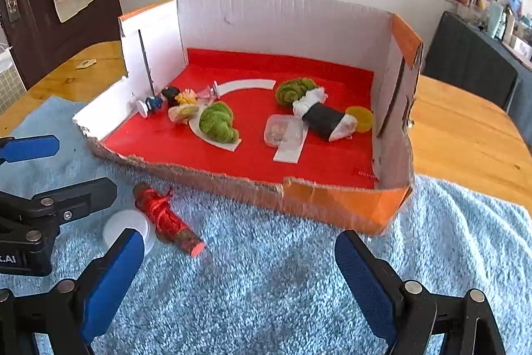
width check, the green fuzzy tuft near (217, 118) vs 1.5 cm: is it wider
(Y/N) Y
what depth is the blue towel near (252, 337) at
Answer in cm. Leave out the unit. 12.3
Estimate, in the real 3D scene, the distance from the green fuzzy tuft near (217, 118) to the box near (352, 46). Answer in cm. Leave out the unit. 18.2
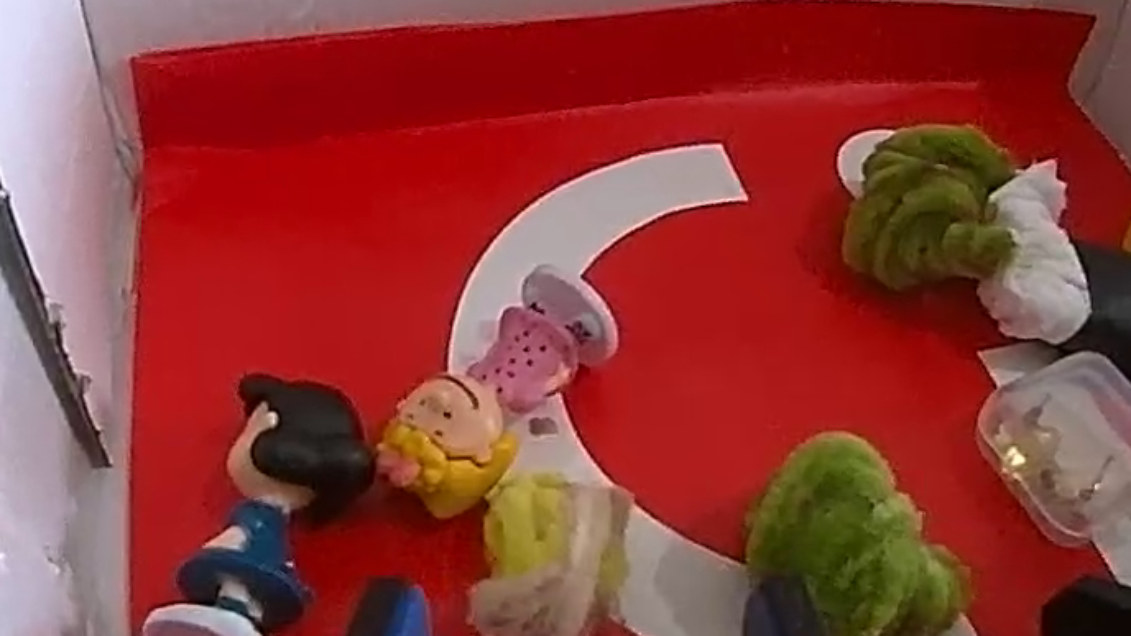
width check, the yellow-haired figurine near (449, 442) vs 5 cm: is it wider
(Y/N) N
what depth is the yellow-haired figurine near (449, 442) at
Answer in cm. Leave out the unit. 15.8
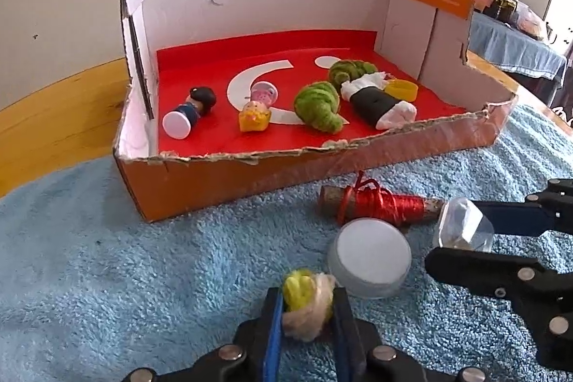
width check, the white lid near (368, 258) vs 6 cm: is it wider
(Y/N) N
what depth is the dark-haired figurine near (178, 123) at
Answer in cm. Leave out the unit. 17.7
